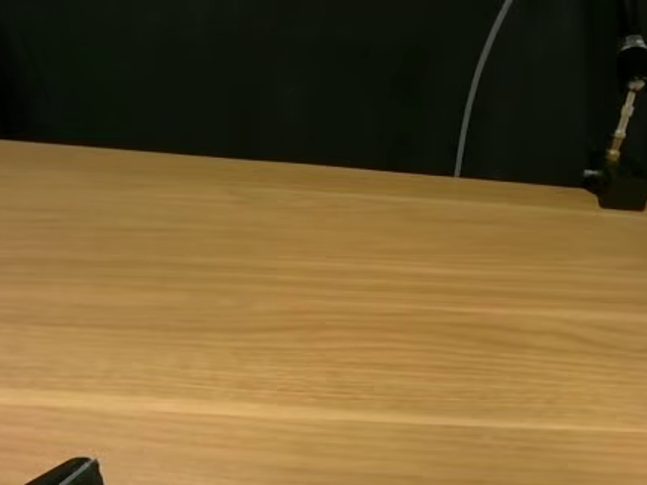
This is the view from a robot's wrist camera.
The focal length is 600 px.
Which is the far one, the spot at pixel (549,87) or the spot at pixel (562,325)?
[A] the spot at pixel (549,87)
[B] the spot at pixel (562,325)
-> [A]
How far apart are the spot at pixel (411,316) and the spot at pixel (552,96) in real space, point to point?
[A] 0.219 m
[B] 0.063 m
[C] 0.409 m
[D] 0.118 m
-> [C]
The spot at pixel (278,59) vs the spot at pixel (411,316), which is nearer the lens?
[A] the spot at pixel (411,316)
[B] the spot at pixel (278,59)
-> [A]
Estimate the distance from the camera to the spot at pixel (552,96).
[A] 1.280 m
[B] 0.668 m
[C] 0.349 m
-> [B]
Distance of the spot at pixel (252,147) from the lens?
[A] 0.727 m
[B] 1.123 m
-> [A]
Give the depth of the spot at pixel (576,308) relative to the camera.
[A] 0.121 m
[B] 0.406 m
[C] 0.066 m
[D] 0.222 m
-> [B]
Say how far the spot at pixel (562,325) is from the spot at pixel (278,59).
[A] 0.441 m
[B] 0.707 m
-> [A]
